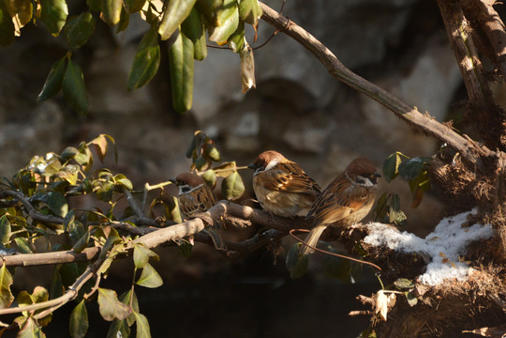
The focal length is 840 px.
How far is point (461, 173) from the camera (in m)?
0.989
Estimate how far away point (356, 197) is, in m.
1.045
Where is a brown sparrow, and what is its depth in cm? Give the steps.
Location: (343, 200)
Endpoints: (300, 253), (374, 165)
Span in pixels = √((374 - 300)² + (253 - 165)²) = 115 px
Actual span ≈ 14.2 cm
Depth = focal length · actual span / span in pixels = 840 · 14.2 / 115 = 103.7 cm
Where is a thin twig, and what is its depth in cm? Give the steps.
Location: (330, 253)
Endpoints: (289, 233), (380, 270)
Span in pixels = √((380 - 289)² + (270 - 233)²) = 98 px
Actual span ≈ 11.6 cm
Depth = focal length · actual span / span in pixels = 840 · 11.6 / 98 = 99.4 cm
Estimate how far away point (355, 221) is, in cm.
104.0
